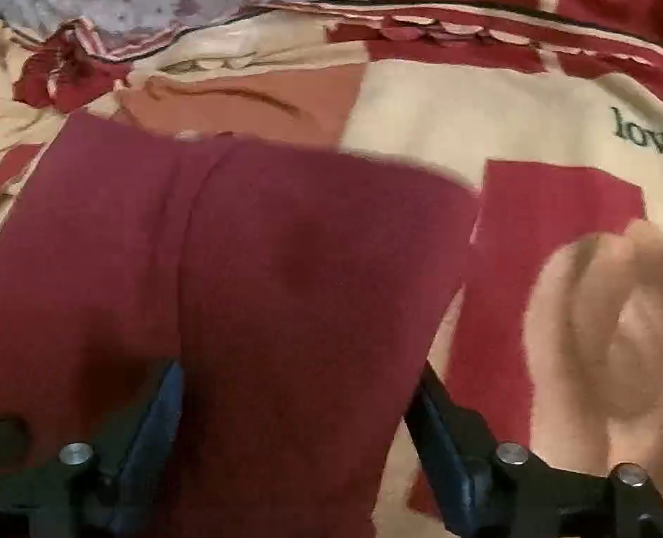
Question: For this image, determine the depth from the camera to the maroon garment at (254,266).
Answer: ~121 millimeters

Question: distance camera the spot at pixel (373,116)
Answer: ~242 millimeters

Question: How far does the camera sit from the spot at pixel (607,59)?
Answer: ~222 millimeters

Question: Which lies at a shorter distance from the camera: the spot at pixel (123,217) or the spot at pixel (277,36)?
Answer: the spot at pixel (123,217)

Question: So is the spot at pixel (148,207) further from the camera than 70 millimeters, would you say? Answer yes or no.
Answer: yes

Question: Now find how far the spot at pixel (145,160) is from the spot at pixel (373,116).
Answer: ~137 millimeters

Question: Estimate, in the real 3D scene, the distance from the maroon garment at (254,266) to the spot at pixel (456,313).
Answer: ~79 millimeters

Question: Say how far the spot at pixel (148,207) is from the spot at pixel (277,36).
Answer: ~246 millimeters

